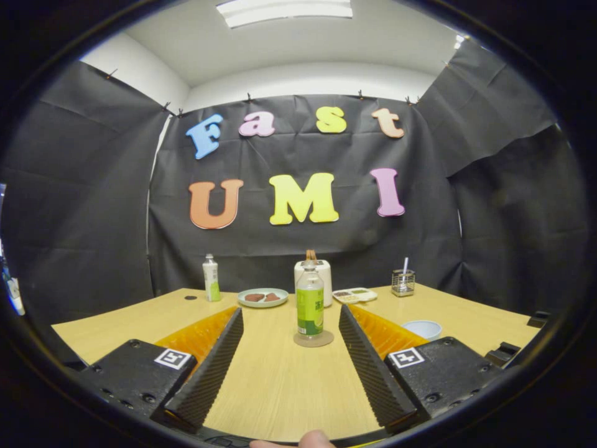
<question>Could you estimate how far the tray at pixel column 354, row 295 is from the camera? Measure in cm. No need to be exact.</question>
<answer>about 69 centimetres</answer>
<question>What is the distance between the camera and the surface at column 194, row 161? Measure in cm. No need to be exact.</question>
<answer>about 99 centimetres</answer>
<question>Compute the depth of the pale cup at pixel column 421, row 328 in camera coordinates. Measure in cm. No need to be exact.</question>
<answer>about 23 centimetres</answer>
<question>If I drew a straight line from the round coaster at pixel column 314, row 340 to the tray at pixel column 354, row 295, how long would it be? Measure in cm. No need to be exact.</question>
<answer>about 37 centimetres</answer>
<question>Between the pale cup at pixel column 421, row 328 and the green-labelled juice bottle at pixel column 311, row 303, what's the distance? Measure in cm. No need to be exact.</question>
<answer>about 24 centimetres</answer>
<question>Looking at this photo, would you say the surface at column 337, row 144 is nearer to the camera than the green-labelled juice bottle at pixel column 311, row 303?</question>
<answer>no</answer>
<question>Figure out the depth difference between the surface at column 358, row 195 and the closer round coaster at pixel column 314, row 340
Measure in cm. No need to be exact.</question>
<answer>about 59 centimetres</answer>
